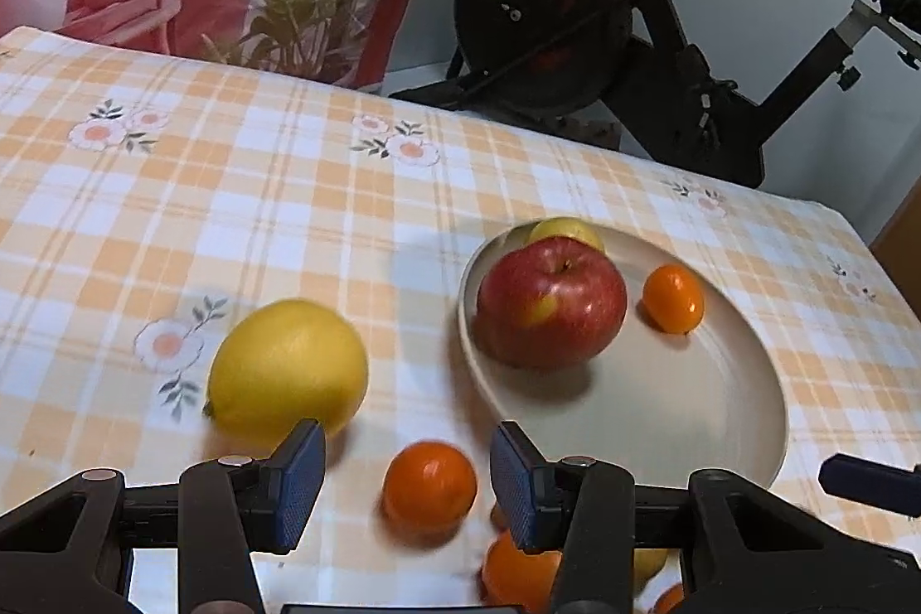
> Could you say which is larger in real life, the red apple or the small orange fruit @ (672, 292)?
the red apple
> Using the lemon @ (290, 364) as the anchor, say whether the red apple is right or left of it in the image.
right
> Going by the image alone, is the lemon on the right or the left of the small orange fruit @ (672, 292)?
left
> To get to the lemon, which way along the depth axis does the small orange fruit @ (672, 292) move, closer to the camera or farther from it?
closer
